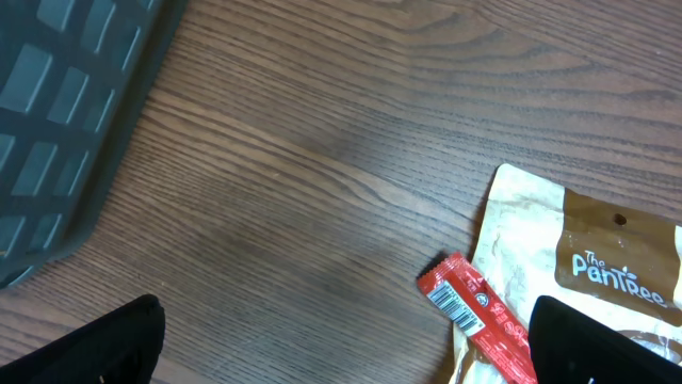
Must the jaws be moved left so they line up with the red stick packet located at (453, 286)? No
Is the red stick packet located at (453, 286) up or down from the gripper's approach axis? down
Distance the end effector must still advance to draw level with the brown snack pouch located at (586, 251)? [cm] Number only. 9.4
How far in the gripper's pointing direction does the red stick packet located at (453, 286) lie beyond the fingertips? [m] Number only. 0.090
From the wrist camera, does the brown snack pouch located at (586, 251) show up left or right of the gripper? right
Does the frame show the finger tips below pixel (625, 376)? No
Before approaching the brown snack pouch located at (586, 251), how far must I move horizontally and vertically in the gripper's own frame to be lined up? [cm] right 14.3, down 4.6
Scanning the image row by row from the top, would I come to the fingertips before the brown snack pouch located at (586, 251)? No
